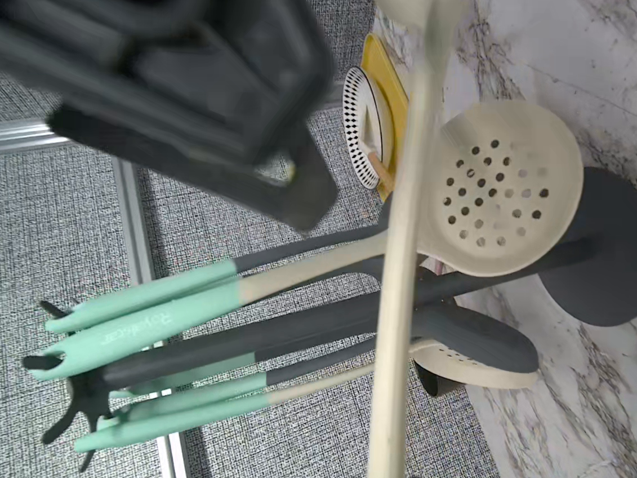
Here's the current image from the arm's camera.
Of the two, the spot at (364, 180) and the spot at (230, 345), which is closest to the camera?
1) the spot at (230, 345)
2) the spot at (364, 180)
1
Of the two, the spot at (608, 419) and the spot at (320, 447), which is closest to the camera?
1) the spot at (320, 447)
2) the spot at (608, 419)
2
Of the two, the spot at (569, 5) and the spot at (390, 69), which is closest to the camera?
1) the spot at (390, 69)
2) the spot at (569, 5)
2
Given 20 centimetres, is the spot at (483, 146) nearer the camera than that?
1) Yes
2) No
2
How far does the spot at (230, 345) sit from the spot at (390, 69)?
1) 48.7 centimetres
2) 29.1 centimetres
1
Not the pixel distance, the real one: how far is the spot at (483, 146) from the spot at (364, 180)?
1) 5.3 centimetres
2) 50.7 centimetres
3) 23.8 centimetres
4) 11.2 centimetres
2
